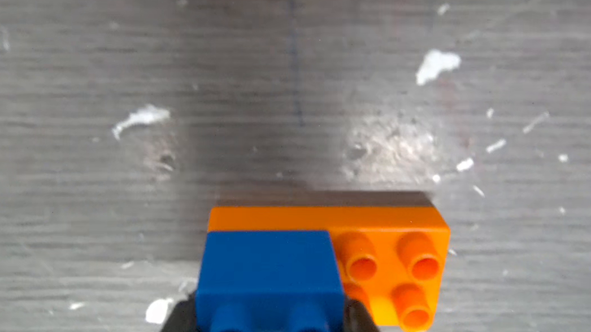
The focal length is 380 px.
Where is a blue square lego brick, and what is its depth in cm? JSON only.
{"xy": [269, 293], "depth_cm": 7.4}
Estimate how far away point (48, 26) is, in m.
0.086
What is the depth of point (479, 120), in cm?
9.6
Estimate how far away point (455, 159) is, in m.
0.099
